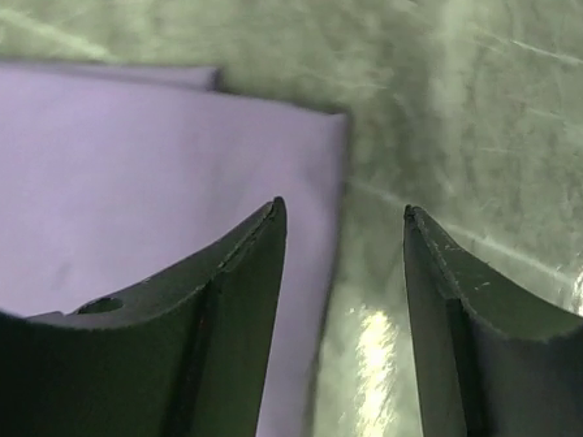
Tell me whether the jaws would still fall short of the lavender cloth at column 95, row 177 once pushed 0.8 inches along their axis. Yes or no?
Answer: Yes
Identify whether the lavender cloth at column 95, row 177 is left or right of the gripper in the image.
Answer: Left
